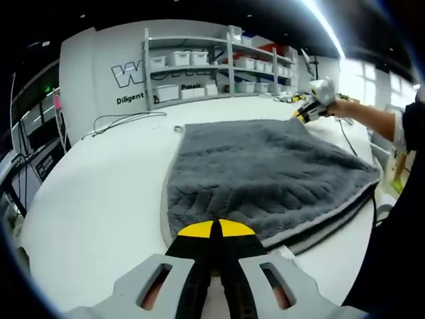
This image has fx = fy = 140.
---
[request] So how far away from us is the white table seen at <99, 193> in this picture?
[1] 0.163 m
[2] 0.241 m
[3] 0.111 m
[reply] 1
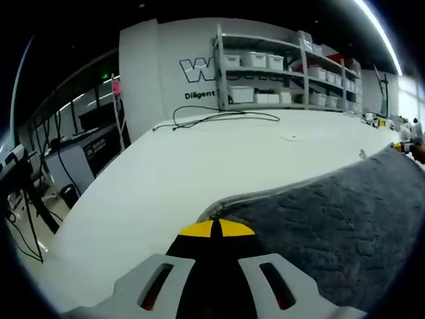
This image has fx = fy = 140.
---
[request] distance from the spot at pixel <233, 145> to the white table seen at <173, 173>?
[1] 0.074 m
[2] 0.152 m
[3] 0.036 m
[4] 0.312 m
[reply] 2
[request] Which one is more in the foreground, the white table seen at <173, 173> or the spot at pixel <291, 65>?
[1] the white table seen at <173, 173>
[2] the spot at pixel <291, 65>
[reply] 1
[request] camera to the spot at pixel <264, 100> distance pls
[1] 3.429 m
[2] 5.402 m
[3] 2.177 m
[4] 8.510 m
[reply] 3
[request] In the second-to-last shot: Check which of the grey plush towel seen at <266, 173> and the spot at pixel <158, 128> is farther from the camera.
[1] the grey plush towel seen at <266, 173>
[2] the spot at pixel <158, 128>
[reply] 2
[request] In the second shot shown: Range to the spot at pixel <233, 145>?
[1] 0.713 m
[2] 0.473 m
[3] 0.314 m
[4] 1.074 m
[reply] 3
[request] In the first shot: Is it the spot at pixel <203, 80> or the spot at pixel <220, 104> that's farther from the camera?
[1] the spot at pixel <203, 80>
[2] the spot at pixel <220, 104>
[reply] 1
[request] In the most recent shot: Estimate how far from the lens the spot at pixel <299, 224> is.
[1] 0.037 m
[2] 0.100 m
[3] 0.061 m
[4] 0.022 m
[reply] 2
